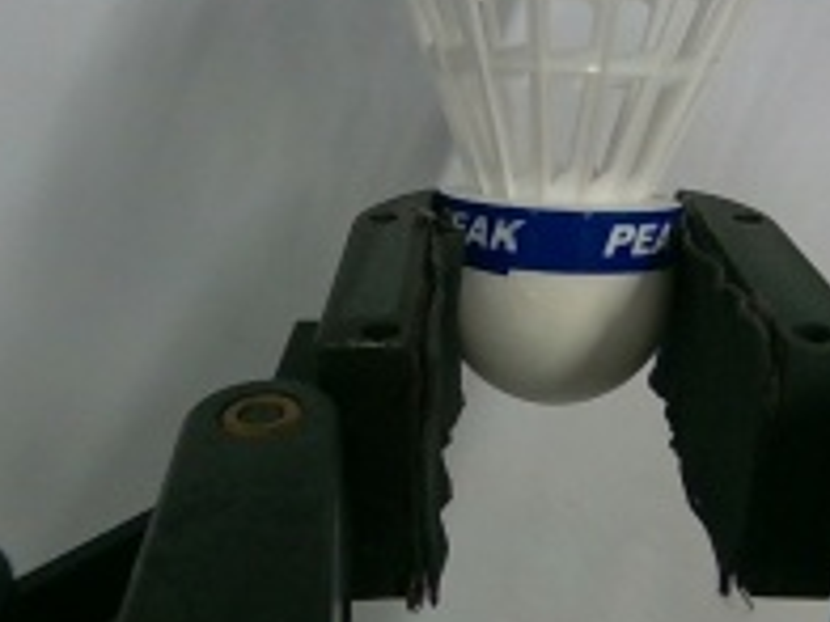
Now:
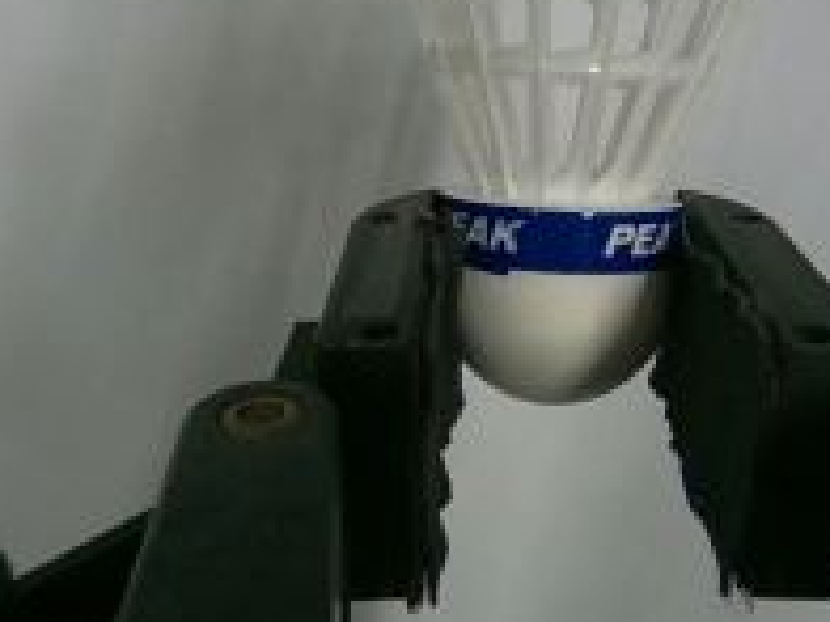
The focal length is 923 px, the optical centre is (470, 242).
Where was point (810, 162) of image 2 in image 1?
out of view
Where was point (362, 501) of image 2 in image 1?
on the gripper
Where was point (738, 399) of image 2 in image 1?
on the gripper
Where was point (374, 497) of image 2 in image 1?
on the gripper
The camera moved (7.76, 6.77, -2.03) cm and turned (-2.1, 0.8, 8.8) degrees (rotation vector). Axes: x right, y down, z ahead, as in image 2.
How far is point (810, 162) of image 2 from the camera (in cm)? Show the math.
Same point in image 1: out of view, so can't triangulate
Depth by eye: about 19.1 cm
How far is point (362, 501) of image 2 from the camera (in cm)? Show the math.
Same point in image 1: it moves with the camera, so can't triangulate
Depth by eye: about 7.7 cm
